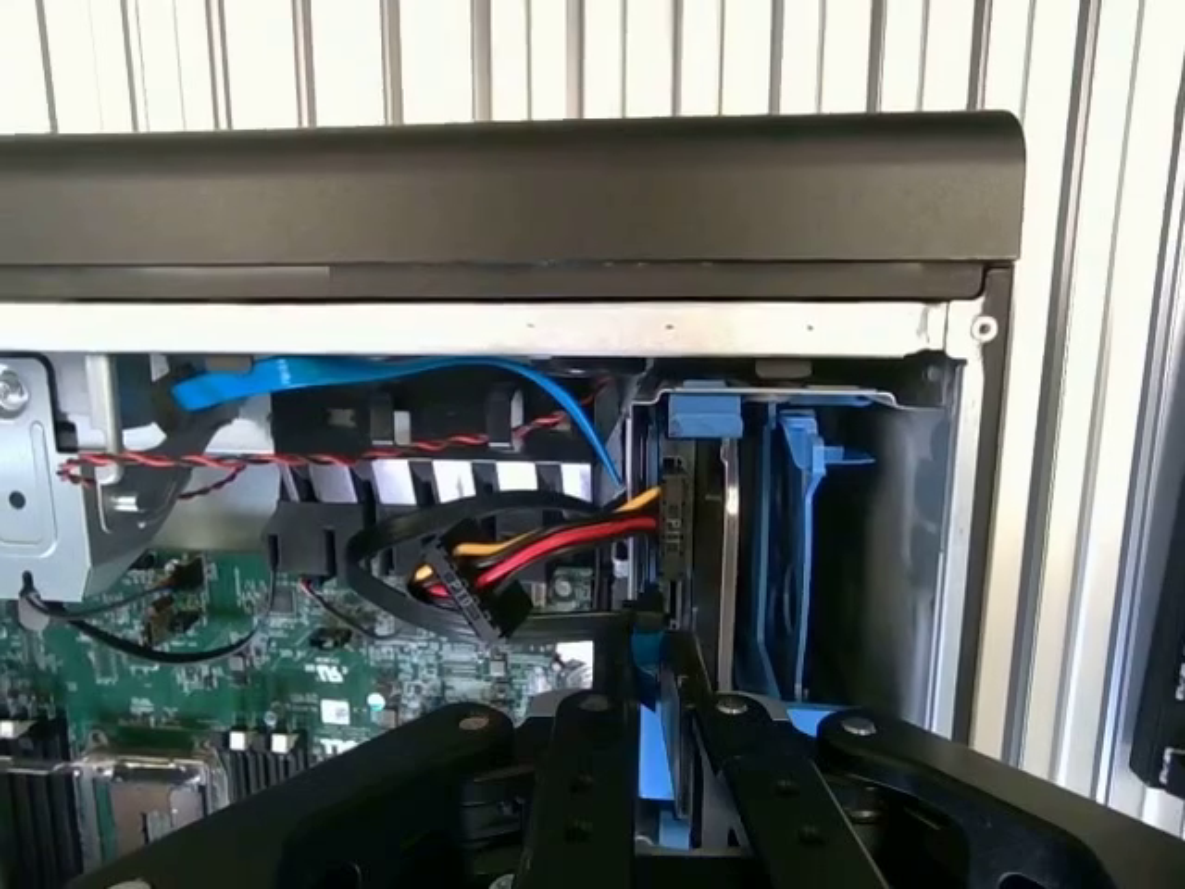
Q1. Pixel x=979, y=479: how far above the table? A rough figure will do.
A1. 173mm

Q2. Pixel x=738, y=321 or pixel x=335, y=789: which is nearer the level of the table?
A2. pixel x=738, y=321

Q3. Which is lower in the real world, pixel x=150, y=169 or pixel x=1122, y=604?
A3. pixel x=1122, y=604

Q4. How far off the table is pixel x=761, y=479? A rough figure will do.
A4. 120mm

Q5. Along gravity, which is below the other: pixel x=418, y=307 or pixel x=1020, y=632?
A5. pixel x=1020, y=632

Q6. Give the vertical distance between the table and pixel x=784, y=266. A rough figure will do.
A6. 175mm

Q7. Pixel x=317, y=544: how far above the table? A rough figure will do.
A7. 98mm

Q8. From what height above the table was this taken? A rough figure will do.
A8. 327mm

